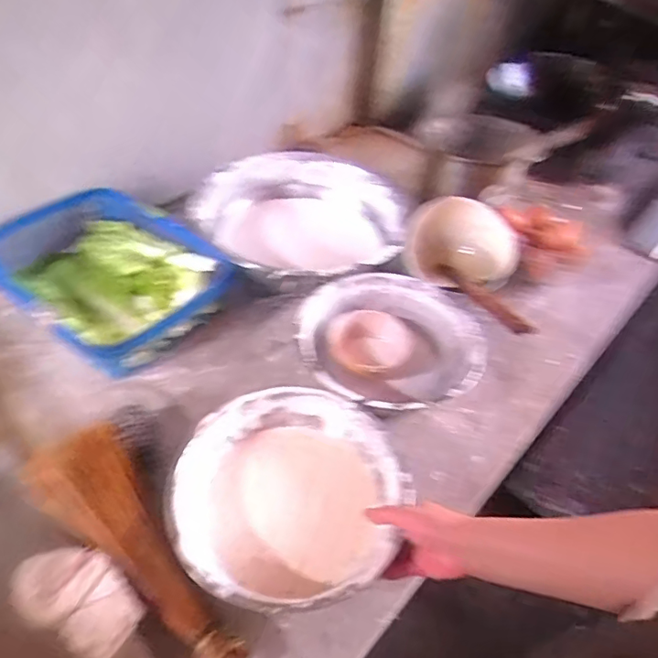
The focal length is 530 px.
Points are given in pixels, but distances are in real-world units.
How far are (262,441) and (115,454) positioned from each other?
170 millimetres

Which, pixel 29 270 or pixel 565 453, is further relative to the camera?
pixel 565 453

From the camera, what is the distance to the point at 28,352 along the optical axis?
0.76 m

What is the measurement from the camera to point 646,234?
3.748 feet

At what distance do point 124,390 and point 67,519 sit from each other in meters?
0.22

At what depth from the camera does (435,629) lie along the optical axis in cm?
116.3

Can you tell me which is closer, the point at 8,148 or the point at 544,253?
the point at 8,148

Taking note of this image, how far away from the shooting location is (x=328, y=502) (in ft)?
2.04

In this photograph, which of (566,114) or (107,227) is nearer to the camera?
(107,227)

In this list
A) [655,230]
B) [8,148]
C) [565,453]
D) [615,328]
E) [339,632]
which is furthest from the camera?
[565,453]

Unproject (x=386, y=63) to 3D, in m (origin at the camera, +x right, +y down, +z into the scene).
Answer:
(0.144, -0.660, 1.312)

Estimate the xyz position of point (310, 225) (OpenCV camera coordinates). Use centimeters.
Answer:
(-3.4, -19.6, 100.2)

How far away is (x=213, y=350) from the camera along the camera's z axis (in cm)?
79.9

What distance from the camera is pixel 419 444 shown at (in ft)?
2.31

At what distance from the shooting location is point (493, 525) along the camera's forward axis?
19.80 inches

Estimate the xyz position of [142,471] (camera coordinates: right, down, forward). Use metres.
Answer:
(-0.212, 0.162, 0.605)

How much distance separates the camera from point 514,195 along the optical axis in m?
1.03

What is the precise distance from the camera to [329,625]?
0.55 meters

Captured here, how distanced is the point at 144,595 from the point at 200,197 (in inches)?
23.90

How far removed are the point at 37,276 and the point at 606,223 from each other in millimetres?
1043

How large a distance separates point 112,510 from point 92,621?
10.9 cm

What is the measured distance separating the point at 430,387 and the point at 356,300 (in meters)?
0.17

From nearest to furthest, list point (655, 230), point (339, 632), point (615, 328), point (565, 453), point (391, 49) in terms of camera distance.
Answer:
point (339, 632) < point (615, 328) < point (655, 230) < point (391, 49) < point (565, 453)
